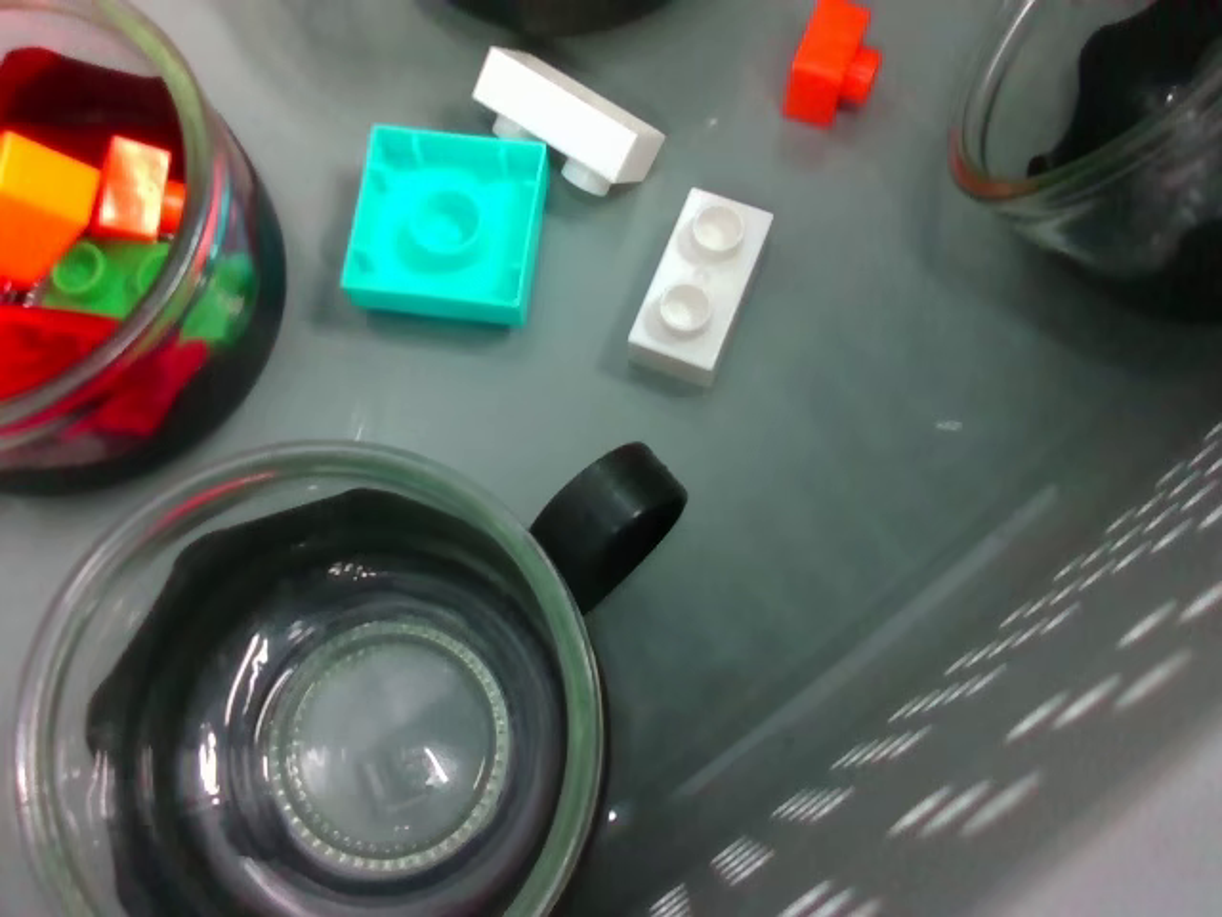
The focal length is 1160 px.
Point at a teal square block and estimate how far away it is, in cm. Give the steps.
Pixel: (443, 224)
Opposite edges: (354, 214), (541, 237)
Size in pixels = √((541 - 354)² + (237 - 214)²) = 188 px
Real size ≈ 3.3 cm
Distance = focal length · real size / size in pixels = 1160 · 3.3 / 188 = 20.4 cm
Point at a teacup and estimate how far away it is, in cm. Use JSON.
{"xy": [316, 717], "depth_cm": 18.8}
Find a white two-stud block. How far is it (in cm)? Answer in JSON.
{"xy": [701, 285], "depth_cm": 19.9}
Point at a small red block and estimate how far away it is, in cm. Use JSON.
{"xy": [831, 54], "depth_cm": 20.5}
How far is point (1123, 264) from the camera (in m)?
0.177
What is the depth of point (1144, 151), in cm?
15.6
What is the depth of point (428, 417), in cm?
20.6
